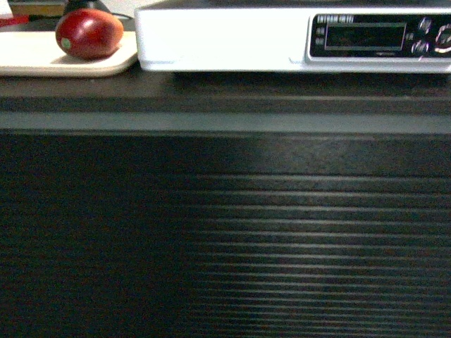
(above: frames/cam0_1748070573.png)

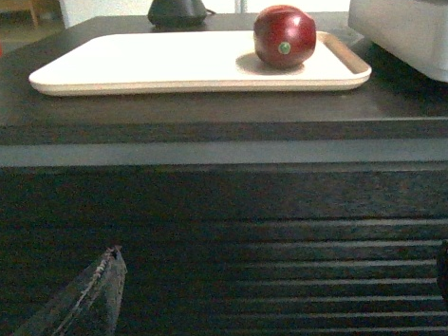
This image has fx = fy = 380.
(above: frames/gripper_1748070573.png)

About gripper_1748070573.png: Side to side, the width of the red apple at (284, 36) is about fifty-nine millimetres.
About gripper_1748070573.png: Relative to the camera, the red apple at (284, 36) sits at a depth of three hundred forty-nine millimetres.
